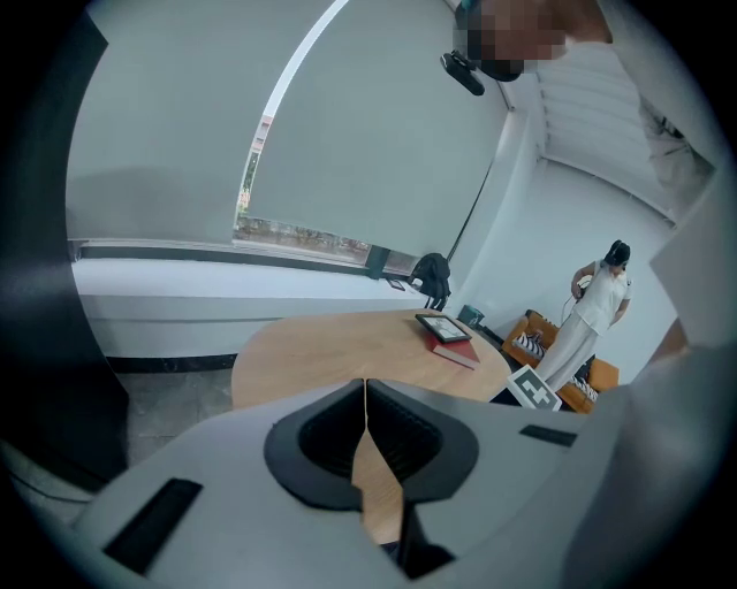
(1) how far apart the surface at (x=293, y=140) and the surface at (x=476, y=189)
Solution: 1.558 m
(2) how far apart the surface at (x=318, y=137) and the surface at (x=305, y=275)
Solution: 0.607 m
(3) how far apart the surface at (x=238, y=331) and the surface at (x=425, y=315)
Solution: 0.714 m
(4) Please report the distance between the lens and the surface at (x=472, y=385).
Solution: 0.417 m
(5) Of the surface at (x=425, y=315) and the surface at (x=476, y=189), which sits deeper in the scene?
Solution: the surface at (x=476, y=189)
